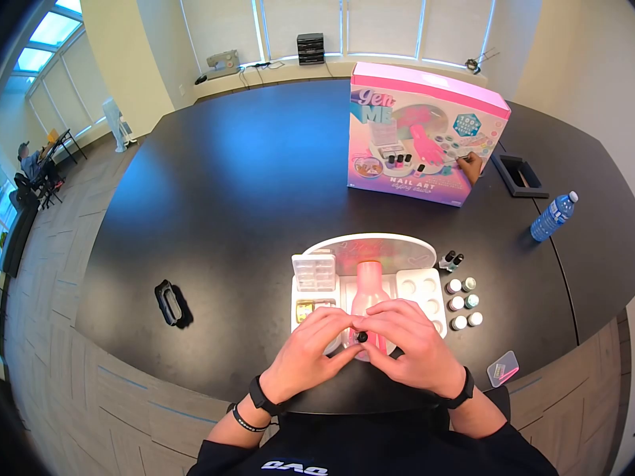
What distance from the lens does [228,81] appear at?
207.6cm

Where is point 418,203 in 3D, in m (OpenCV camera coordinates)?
(0.257, -0.087, 0.585)

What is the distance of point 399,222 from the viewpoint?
578 mm

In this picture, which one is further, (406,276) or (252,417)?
(406,276)

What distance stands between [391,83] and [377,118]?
8.0cm

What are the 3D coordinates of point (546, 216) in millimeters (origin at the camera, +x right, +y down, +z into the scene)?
(616, -54, 439)

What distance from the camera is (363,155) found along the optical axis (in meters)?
0.513

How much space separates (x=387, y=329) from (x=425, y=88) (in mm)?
388

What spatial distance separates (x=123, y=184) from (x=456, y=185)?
2962 millimetres

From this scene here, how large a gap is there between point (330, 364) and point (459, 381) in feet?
0.570

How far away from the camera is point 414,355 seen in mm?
232

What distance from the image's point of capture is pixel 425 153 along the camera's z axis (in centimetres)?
45.7

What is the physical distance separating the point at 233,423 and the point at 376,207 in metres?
0.554

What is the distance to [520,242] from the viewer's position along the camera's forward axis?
504 millimetres

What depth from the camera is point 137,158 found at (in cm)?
198.1

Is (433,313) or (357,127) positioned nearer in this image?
(433,313)

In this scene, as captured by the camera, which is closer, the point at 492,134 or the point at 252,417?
the point at 252,417

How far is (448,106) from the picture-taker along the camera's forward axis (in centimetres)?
34.6

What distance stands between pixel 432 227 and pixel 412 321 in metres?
0.375

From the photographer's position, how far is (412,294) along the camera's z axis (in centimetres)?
43.0

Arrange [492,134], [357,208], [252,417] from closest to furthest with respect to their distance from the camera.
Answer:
[252,417] < [492,134] < [357,208]

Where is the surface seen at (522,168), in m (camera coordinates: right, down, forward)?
(0.781, -0.265, 0.661)

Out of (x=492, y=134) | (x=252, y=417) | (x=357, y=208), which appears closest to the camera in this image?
(x=252, y=417)
